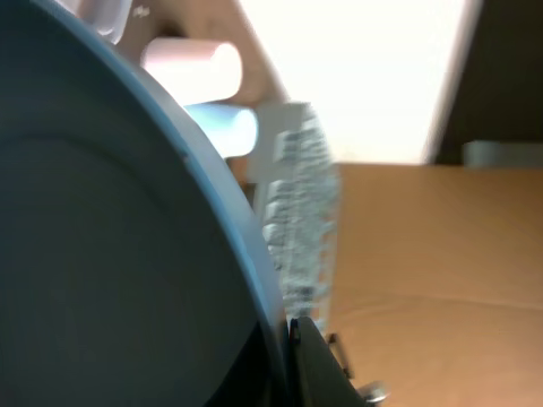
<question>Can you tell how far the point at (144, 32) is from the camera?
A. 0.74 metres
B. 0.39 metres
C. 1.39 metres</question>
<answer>B</answer>
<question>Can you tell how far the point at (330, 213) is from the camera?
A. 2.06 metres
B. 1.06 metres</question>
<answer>B</answer>
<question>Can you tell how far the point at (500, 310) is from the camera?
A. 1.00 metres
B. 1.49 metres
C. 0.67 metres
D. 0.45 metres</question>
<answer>A</answer>
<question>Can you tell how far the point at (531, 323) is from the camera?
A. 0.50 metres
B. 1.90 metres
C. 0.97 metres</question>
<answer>C</answer>
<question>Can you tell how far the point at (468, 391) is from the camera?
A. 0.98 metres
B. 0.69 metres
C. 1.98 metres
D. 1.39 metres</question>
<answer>A</answer>
